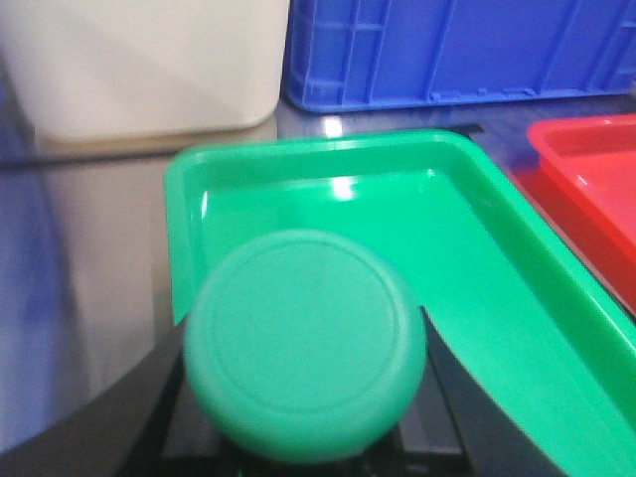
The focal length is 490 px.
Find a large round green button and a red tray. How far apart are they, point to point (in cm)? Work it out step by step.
Large round green button: at (305, 352), depth ≈ 7.3 cm
Red tray: at (581, 184), depth ≈ 39.4 cm
Gap across the image ≈ 22.6 cm
Depth gap = 39.4 - 7.3 = 32.1 cm
Distance = √(gap across the image² + depth gap²) = √(22.6² + 32.1²) = 39.3 cm
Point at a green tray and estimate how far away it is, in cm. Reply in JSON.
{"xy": [524, 317], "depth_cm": 32.6}
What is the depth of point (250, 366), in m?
0.072
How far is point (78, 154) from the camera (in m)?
0.418
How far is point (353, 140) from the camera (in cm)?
41.4
